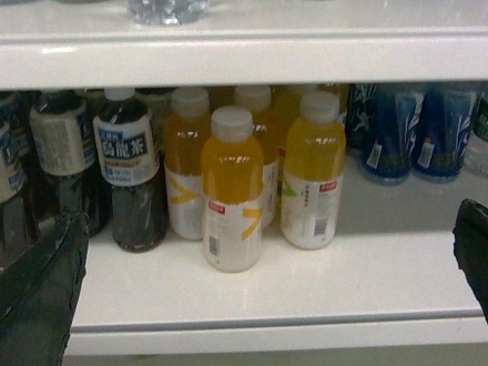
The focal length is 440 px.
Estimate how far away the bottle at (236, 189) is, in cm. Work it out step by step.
Real size ≈ 5.9 cm
Endpoints: (203, 189), (262, 189)
Apparent size = 262 - 203 = 59 px
Depth = focal length · real size / apparent size = 440 · 5.9 / 59 = 44.0 cm
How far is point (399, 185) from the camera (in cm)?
61.8
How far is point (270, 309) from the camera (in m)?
0.45
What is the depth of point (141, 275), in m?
0.48
